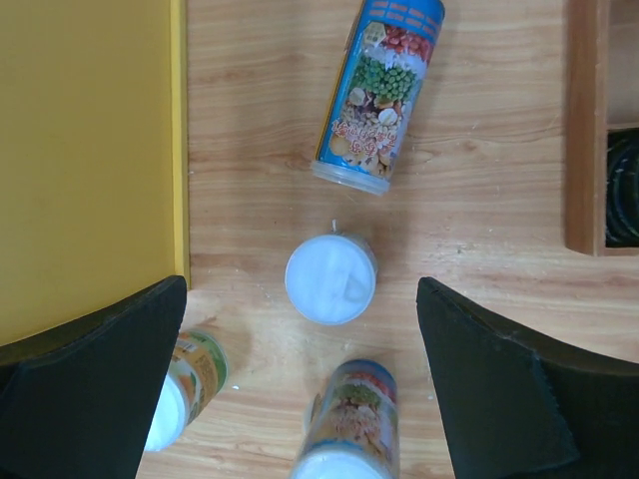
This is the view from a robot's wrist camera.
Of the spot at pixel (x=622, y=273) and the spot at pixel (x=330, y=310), the spot at pixel (x=330, y=310) is higher.
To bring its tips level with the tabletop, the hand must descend twenty-one centimetres.
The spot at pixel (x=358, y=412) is ten centimetres above the tabletop.
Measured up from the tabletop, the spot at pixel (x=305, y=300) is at seven centimetres.
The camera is thirty-five centimetres above the tabletop.
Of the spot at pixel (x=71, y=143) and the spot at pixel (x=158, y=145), the spot at pixel (x=158, y=145) is lower.
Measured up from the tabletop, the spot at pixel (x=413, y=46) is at six centimetres.
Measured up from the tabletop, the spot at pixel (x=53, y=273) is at fifteen centimetres.
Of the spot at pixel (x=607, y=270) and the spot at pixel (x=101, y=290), the spot at pixel (x=101, y=290) is higher.
